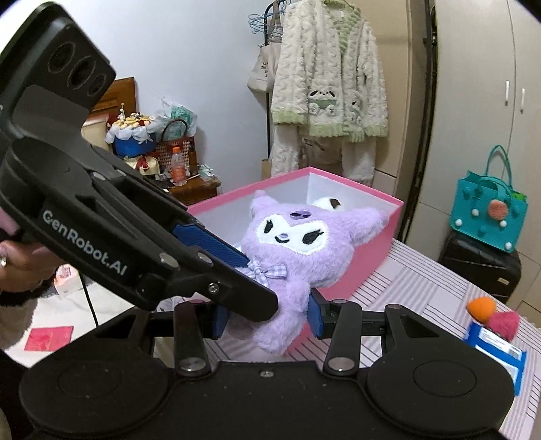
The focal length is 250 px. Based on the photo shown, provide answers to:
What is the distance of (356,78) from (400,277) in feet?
3.08

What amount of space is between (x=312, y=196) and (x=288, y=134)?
55.0 cm

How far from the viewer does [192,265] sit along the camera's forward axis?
88 millimetres

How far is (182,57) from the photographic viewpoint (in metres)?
1.03

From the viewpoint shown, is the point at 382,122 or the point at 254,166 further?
the point at 254,166

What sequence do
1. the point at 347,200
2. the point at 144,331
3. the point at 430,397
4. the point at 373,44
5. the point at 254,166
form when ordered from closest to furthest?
1. the point at 430,397
2. the point at 144,331
3. the point at 347,200
4. the point at 373,44
5. the point at 254,166

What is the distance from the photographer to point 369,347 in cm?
27.0

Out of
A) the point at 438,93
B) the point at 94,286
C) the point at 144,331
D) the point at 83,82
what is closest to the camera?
the point at 144,331

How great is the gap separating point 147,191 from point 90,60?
0.09m

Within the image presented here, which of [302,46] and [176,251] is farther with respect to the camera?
[302,46]

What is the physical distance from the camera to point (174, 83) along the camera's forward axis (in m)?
1.09

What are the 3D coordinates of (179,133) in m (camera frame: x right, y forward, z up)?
(-0.444, 1.151, 0.515)

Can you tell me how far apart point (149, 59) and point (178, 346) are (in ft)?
4.59

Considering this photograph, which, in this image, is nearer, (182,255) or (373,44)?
(182,255)

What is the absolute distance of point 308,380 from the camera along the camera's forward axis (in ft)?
0.17

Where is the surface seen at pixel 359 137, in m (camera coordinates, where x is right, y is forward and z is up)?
(0.427, 1.033, 0.442)

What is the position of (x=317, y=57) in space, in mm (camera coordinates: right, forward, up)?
(197, 781, 682)

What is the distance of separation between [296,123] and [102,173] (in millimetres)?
881

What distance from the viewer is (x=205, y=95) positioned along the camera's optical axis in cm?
122.0

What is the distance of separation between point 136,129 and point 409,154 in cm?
130.9

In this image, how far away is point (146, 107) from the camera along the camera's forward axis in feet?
3.53

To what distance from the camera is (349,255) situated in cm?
14.3

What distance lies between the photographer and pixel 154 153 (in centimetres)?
109.0
